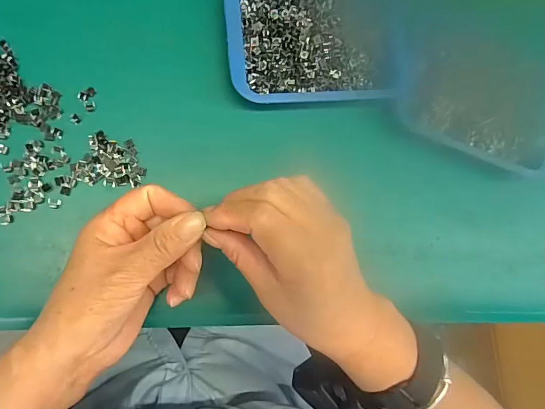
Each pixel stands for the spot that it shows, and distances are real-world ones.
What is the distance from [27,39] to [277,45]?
20.3cm

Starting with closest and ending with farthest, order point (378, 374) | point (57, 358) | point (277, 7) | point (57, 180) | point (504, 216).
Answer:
1. point (57, 358)
2. point (378, 374)
3. point (57, 180)
4. point (277, 7)
5. point (504, 216)

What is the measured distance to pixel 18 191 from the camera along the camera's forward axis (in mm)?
275

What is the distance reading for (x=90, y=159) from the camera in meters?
0.291

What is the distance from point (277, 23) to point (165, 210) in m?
0.193

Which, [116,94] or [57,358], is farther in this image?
[116,94]

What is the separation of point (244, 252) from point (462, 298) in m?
0.235

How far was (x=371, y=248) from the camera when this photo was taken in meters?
0.359

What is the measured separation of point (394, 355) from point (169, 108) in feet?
0.861

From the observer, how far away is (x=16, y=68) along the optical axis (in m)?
0.285

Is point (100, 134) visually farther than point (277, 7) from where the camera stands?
No

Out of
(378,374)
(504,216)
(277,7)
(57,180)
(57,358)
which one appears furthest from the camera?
(504,216)

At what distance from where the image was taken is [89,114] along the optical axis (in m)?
0.299

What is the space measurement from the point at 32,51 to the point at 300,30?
0.219 m

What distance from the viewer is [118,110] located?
313 millimetres

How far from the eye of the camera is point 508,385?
101.2cm

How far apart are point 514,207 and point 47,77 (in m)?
0.429

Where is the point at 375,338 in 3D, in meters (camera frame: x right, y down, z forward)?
(0.063, 0.083, 0.249)

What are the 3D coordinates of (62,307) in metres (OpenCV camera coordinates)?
(-0.116, 0.057, 0.203)

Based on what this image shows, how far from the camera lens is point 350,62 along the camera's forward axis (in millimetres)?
341

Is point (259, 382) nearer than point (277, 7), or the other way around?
point (277, 7)

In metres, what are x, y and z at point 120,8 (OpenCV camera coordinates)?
(-0.127, -0.165, 0.310)

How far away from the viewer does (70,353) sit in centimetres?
20.5
